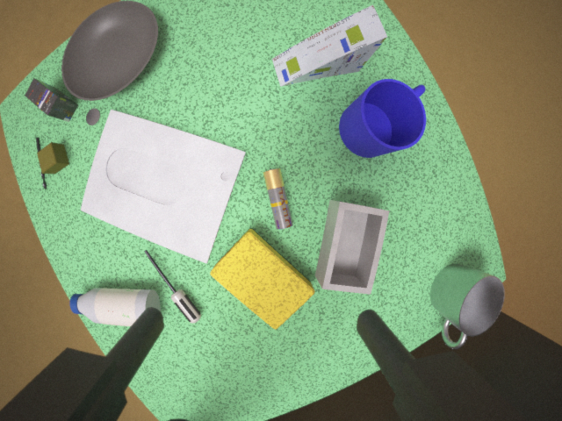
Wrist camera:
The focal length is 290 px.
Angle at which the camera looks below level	84°
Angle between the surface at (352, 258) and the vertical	90°
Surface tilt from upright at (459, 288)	1°
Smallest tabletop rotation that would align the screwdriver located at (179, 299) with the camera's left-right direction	56°
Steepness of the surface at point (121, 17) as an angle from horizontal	35°
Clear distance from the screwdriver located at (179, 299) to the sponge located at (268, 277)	53 mm
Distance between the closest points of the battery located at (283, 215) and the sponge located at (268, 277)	20 mm
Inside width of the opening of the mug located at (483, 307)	82 mm
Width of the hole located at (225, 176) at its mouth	11 mm
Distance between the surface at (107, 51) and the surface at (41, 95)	115 mm
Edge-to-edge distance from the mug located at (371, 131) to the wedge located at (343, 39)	42 mm
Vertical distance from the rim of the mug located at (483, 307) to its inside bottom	78 mm
